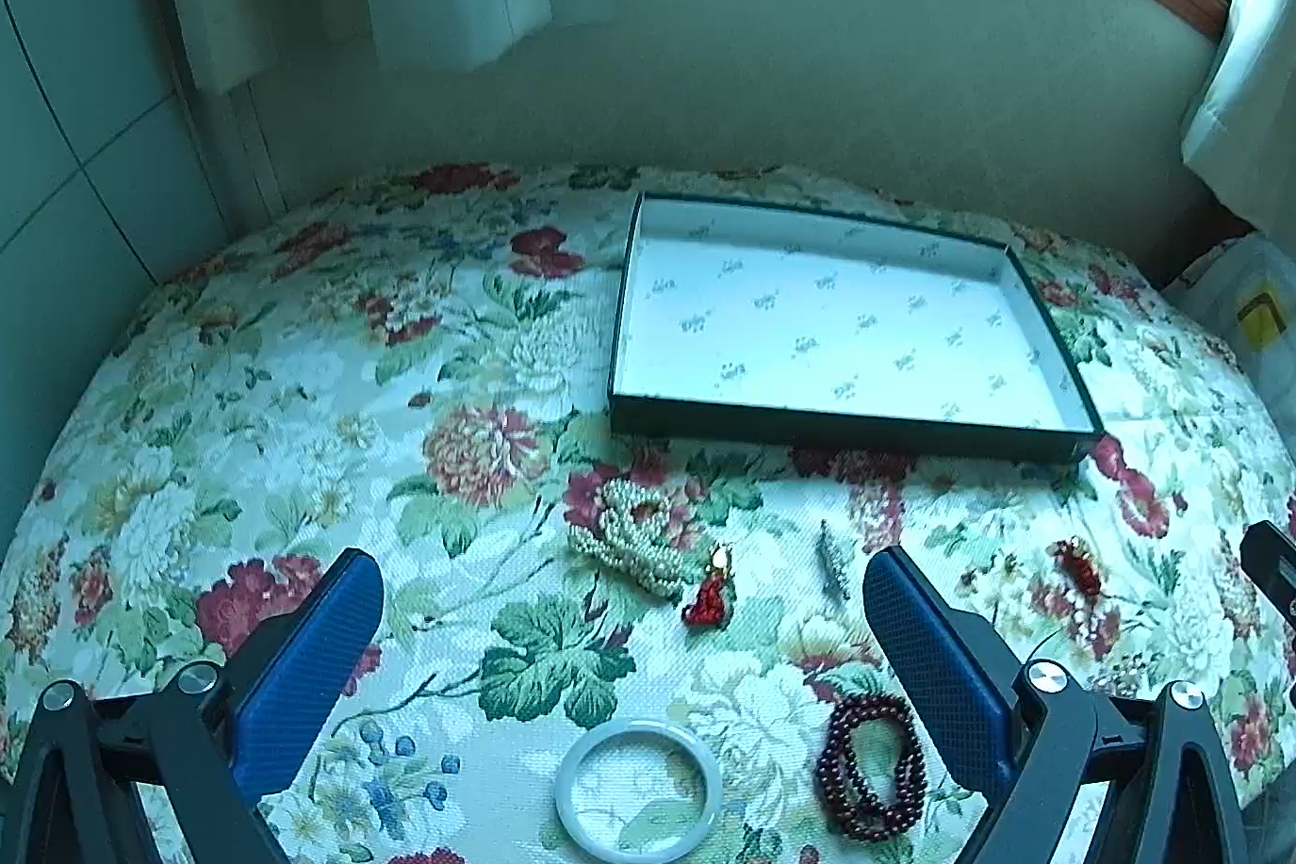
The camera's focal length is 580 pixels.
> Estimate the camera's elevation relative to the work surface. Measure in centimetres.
It's 26.7 cm up.
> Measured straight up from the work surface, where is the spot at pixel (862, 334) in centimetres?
Its height is 0.0 cm.
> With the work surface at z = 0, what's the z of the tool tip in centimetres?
The tips are 14.5 cm up.
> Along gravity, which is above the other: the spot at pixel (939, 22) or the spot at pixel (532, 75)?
The spot at pixel (939, 22) is higher.
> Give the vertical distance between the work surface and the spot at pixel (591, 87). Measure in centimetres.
It's 5.0 cm up.
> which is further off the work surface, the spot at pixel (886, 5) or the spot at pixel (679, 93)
It's the spot at pixel (886, 5).
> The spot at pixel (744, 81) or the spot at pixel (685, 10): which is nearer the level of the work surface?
It's the spot at pixel (744, 81).
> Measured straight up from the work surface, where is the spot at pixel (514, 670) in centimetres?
Its height is 0.0 cm.
